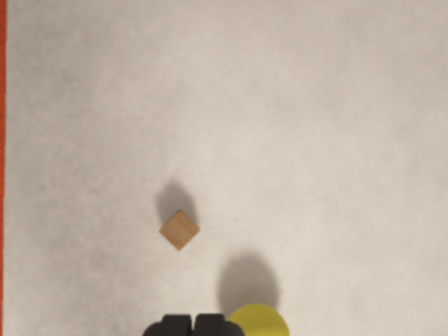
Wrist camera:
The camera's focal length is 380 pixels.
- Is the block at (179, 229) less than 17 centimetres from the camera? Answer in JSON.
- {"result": false}
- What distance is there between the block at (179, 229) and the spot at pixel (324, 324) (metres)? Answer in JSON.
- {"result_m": 0.194}
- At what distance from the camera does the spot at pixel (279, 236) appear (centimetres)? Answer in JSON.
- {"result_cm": 39.6}
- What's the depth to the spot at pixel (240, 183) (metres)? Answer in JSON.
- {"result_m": 0.393}
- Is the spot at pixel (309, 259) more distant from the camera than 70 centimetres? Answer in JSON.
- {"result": false}
